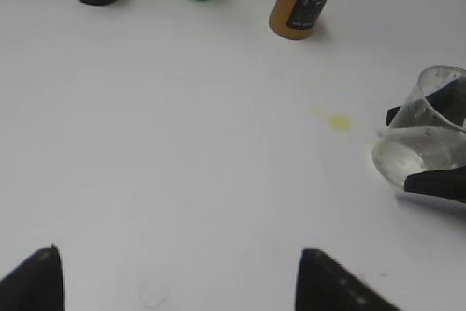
The gripper's remaining advance to be level with the cup seen at x=425, y=133 is 24.1 centimeters.
Aligning the TCP with the cup seen at x=425, y=133 requires a shift to the right.
